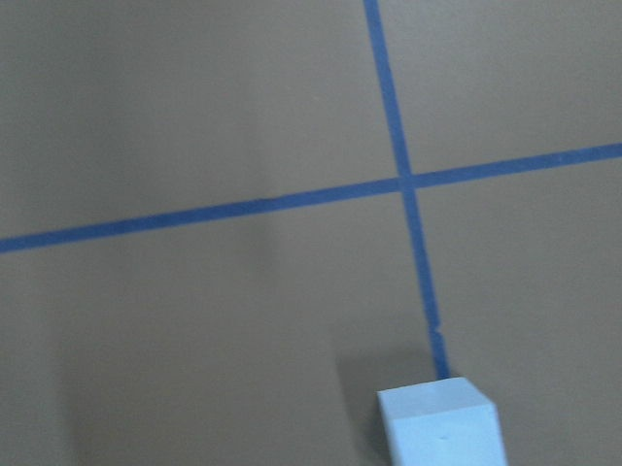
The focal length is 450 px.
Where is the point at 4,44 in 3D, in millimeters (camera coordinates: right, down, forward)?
(-222, -138, 324)

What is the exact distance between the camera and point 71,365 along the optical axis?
0.32 metres

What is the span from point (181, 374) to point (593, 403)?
0.28 meters

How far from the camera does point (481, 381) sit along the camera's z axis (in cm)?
31.0

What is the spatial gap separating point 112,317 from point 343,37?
0.839 feet

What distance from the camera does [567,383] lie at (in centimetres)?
30.8

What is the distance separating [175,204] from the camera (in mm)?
318

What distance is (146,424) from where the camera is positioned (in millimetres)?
314

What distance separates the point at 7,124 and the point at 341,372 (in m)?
0.30

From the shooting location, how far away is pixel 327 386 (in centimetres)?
31.2

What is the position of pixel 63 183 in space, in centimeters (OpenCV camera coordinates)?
(-17.6, -3.7, 32.0)

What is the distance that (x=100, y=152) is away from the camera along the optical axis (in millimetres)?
320

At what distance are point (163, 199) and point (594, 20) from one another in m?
0.33

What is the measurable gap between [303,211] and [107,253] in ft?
0.47

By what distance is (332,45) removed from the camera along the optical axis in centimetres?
31.7

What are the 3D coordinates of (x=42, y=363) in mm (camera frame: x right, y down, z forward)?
(-190, 91, 318)

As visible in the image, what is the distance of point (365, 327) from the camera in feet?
1.03

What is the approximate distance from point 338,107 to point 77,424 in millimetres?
289
